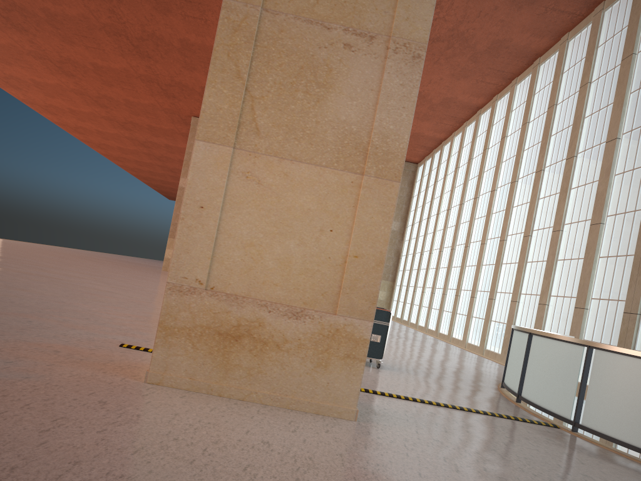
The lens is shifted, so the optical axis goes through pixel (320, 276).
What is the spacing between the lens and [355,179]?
806 cm

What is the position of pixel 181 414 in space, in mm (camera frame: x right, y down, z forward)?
(-1655, 1640, 6584)

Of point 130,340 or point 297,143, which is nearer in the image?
point 297,143

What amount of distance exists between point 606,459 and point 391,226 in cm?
507

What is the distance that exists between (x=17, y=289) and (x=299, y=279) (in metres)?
11.9

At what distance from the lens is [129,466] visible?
4.72m

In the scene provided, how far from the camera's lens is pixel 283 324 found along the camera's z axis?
797 centimetres

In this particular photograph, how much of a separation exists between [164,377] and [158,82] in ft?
162

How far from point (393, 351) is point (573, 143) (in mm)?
14243

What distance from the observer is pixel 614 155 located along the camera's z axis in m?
22.3

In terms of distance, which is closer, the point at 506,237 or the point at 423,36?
the point at 423,36

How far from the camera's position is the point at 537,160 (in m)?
30.1

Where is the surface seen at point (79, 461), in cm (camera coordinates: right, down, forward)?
(-201, 154, 463)

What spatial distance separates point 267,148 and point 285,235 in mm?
1289

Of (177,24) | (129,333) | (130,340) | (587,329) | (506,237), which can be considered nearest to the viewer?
(130,340)

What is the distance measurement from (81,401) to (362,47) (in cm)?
608

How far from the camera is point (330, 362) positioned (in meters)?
8.01

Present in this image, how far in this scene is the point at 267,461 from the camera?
5.55 m

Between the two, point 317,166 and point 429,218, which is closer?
point 317,166

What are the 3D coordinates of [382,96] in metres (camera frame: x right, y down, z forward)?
(0.90, -2.62, 8.06)

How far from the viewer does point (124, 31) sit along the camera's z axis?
4081cm

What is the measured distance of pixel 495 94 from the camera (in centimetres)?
3892

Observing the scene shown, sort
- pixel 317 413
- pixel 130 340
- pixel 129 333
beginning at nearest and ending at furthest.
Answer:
1. pixel 317 413
2. pixel 130 340
3. pixel 129 333
